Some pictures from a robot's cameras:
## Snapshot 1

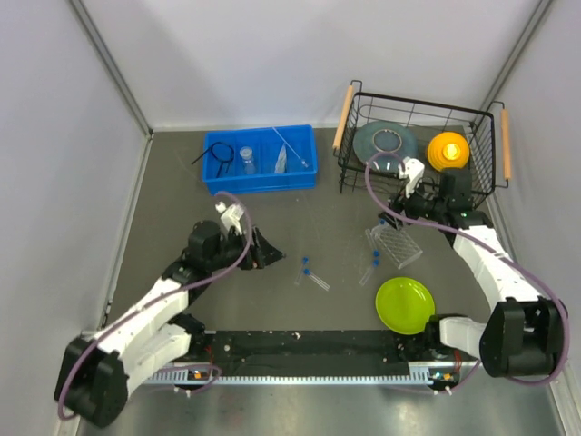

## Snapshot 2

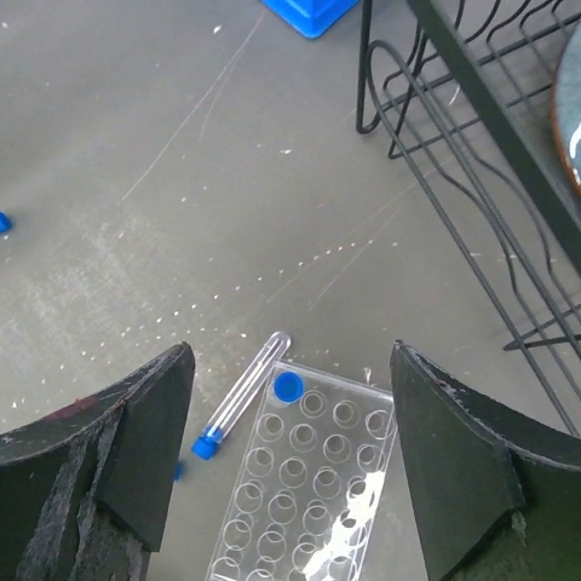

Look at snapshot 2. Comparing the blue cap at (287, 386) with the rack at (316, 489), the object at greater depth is the rack.
